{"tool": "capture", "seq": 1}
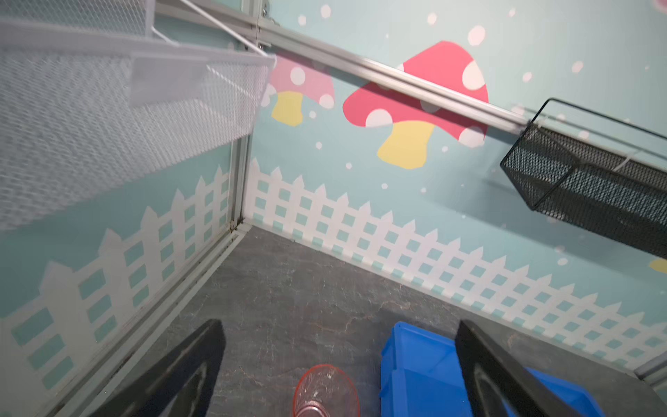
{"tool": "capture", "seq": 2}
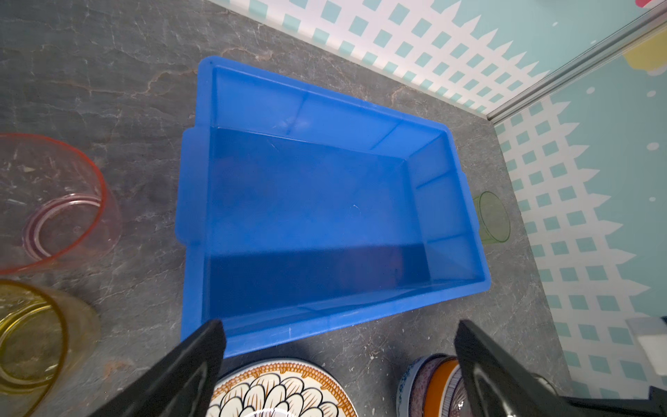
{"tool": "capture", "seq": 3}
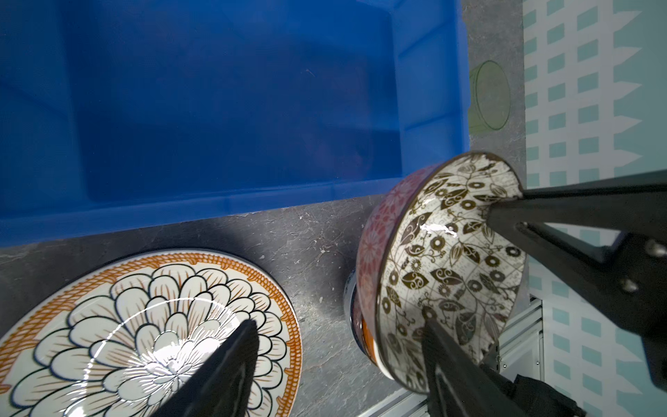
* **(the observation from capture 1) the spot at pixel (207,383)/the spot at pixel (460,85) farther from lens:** The spot at pixel (460,85)
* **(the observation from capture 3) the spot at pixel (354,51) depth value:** 29.6 centimetres
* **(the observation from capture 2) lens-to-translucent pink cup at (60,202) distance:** 21.4 centimetres
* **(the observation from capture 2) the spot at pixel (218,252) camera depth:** 25.9 centimetres
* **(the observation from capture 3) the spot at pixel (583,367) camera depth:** 51.8 centimetres
